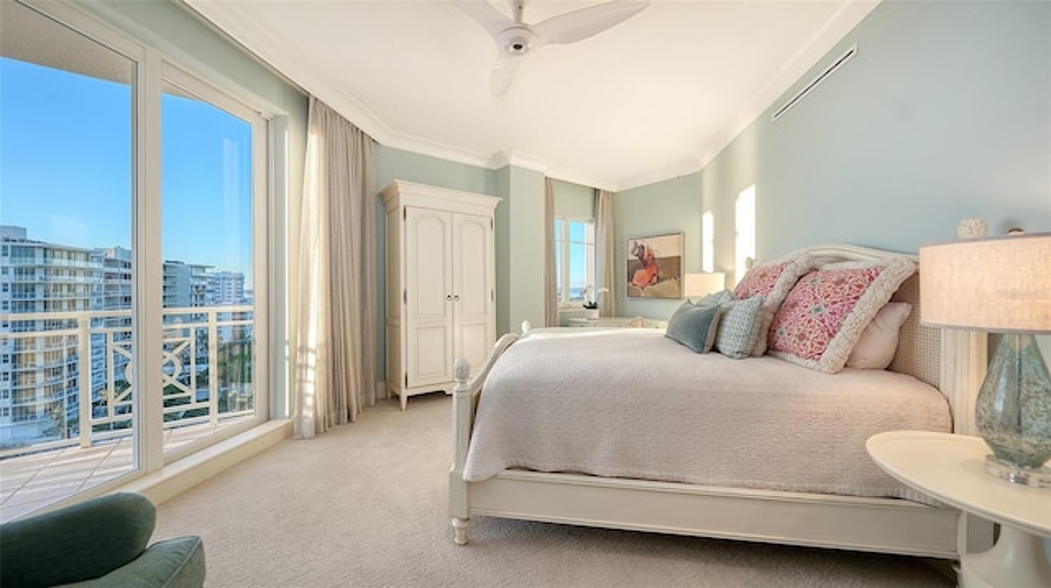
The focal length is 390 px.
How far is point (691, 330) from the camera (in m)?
2.027
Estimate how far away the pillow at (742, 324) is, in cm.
187.5
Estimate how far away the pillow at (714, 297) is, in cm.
235.9
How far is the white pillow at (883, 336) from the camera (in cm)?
166.0
